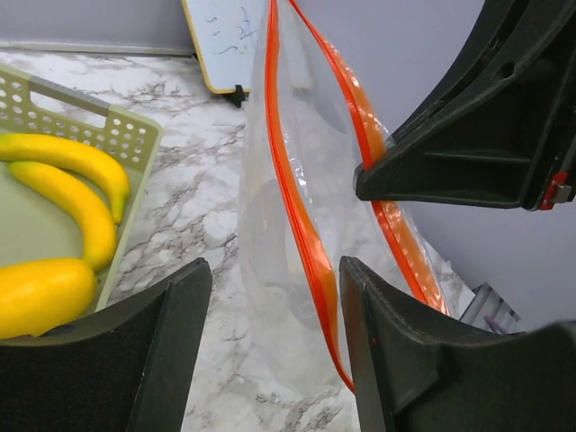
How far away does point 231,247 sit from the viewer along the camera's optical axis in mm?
473

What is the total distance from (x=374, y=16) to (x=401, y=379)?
0.77 meters

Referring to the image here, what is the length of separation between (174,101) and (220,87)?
8.6cm

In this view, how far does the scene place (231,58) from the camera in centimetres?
65.8

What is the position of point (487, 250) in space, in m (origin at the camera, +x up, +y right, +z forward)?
(-0.058, 0.382, 0.683)

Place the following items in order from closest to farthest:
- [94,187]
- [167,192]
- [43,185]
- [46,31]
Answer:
1. [43,185]
2. [94,187]
3. [167,192]
4. [46,31]

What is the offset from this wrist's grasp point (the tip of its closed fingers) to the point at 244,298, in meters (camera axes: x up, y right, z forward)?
(-0.077, -0.051, 0.287)

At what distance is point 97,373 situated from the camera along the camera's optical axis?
0.06m

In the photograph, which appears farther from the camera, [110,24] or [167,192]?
[110,24]

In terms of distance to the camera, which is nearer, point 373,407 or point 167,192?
point 373,407

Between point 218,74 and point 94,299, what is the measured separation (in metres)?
0.46

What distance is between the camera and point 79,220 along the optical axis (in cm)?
36.9

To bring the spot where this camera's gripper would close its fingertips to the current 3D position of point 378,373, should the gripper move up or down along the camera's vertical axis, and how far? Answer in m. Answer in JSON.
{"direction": "down", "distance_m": 0.021}

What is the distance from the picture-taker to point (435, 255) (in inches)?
27.37

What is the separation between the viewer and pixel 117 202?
1.327ft

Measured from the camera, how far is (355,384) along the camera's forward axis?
0.400 feet

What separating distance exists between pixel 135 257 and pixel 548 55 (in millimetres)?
398

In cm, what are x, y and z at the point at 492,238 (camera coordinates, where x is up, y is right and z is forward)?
(-3.4, 38.4, 66.8)

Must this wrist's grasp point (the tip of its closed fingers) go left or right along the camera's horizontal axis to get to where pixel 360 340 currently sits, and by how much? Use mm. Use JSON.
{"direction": "right", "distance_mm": 29}

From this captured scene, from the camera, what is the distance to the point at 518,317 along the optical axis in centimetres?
68.2

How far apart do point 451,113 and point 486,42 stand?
1.62 inches

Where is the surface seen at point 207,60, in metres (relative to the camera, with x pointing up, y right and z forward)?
(0.282, -0.148, 0.619)

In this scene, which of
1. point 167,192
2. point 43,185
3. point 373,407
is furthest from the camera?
point 167,192

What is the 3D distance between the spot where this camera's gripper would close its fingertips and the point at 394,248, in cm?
6.7

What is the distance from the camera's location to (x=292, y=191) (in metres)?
0.17

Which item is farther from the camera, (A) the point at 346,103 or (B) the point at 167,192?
(B) the point at 167,192

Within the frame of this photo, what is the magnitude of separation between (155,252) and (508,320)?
2.122ft
